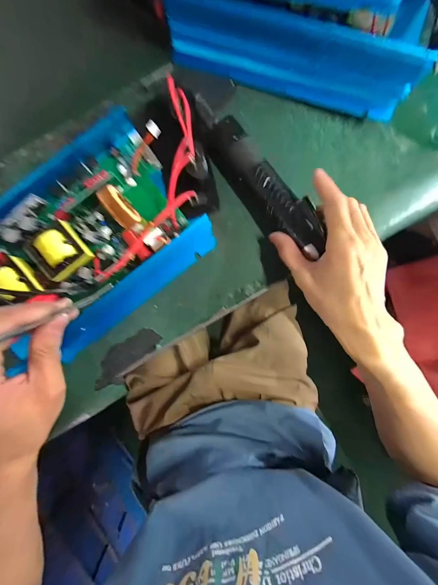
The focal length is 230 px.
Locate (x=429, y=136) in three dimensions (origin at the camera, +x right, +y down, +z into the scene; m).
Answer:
(0.250, -0.185, 0.275)

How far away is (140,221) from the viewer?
9.58 inches

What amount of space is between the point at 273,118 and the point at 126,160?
176 mm

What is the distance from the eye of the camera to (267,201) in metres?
0.250

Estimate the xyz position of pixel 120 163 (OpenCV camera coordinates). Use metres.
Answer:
(-0.105, -0.138, 0.249)

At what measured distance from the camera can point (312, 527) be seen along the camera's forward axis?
229 millimetres

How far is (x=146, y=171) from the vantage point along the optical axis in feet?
0.841

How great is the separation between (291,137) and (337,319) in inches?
8.41

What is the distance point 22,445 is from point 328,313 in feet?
0.929

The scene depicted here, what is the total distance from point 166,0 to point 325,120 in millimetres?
202

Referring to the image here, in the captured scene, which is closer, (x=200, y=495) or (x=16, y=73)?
(x=200, y=495)

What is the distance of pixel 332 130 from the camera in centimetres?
27.5

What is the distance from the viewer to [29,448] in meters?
0.189

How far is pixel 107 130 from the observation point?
0.240 m

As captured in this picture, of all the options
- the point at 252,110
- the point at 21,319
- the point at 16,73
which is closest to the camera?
the point at 21,319

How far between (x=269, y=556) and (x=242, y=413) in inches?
6.27

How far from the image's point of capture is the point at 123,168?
250mm

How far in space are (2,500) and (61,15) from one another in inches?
45.12

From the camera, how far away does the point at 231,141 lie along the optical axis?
0.803 ft

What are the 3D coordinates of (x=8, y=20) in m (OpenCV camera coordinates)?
(-0.604, -0.782, 0.668)

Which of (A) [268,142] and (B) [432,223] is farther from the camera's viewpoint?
(B) [432,223]

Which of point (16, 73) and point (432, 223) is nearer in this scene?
point (432, 223)

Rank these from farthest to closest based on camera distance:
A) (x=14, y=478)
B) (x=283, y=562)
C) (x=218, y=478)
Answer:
(x=218, y=478)
(x=283, y=562)
(x=14, y=478)
